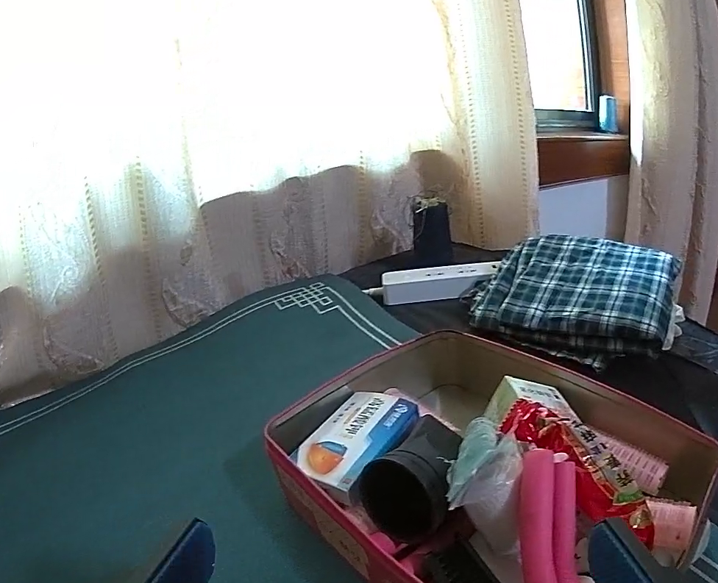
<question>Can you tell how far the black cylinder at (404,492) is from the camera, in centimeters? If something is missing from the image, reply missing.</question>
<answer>22.3</answer>
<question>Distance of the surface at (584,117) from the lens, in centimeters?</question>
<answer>112.1</answer>
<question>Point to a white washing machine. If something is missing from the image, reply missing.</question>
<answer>missing</answer>
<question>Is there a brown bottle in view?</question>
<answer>no</answer>
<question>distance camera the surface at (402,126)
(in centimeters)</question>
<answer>67.8</answer>
